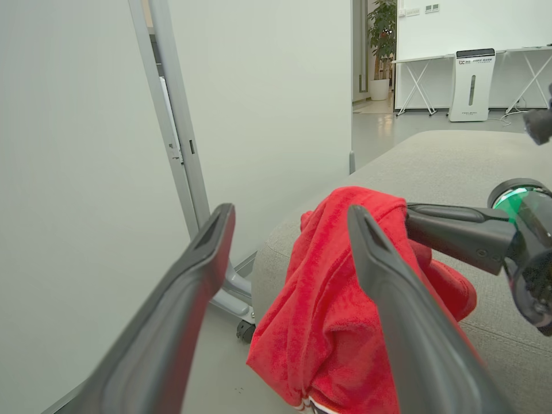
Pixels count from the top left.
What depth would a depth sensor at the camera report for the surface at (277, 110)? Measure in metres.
0.929 m.
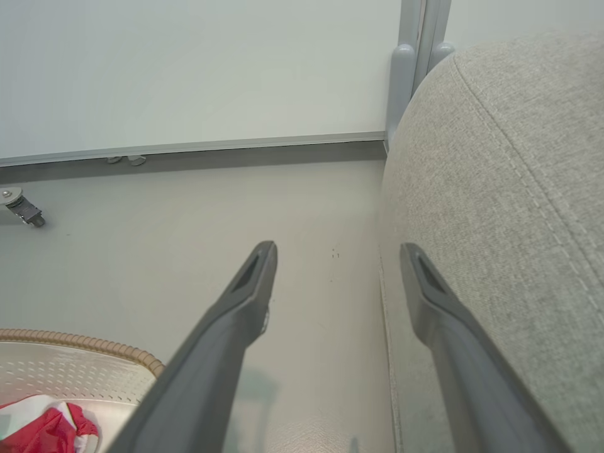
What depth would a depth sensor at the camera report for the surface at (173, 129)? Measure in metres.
0.618 m.
